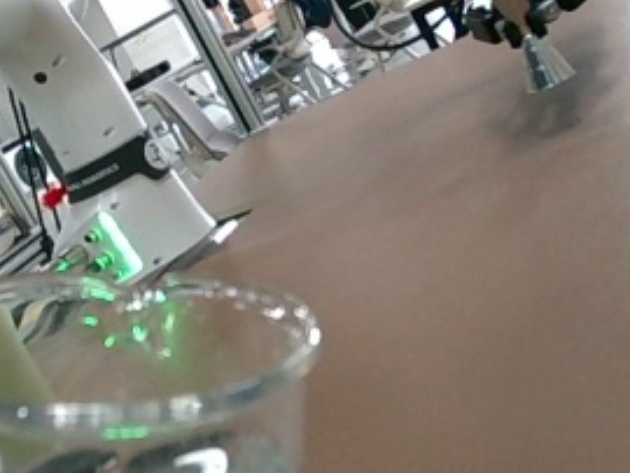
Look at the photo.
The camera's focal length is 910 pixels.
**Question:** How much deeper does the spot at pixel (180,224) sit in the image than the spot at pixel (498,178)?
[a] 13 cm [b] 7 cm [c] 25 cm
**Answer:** c

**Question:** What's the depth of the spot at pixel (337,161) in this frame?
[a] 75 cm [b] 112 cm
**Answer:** b

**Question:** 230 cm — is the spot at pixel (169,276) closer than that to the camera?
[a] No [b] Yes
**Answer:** b

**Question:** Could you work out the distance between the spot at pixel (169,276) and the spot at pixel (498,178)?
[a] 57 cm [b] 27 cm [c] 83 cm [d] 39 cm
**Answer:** d

